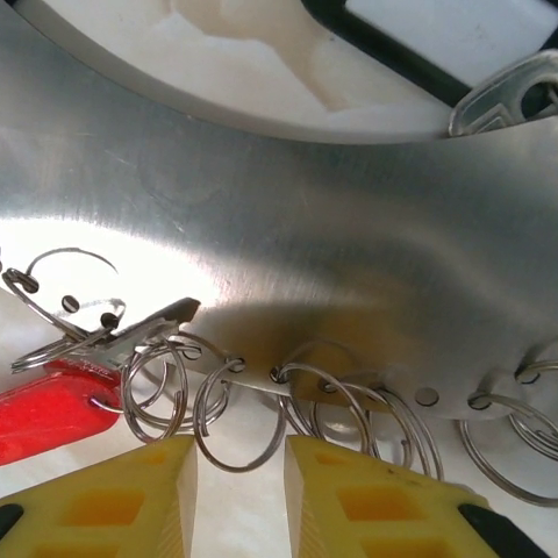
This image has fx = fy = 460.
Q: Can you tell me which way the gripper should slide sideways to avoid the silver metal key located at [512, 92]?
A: Left.
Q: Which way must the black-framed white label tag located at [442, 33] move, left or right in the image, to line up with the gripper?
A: Left.
